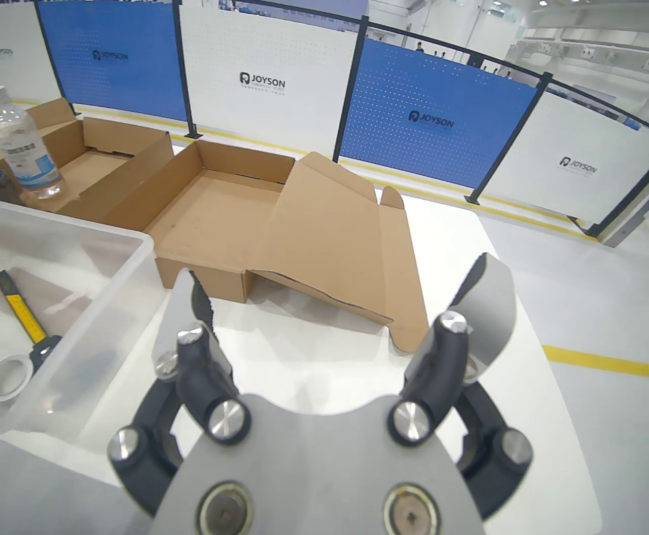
Depth to the point at (282,398), please. Answer: 260 mm
I need to know: is the point at (577,171) nearer the camera than the point at (217,26) is? Answer: no
Less than 150 mm from the camera: is that where the point at (319,272) is? Answer: no
How far does the point at (217,26) sit from the point at (319,272)? Answer: 2506 mm
Estimate depth: the point at (452,372). Answer: 69 mm
Estimate how far from the lens the point at (386,373) is. Answer: 298 mm
Compute the depth of the point at (289,343) in camera coordinates. Answer: 304 mm
What's the straight distance from the point at (452,372) over to the point at (577,171)? Answer: 3145 mm
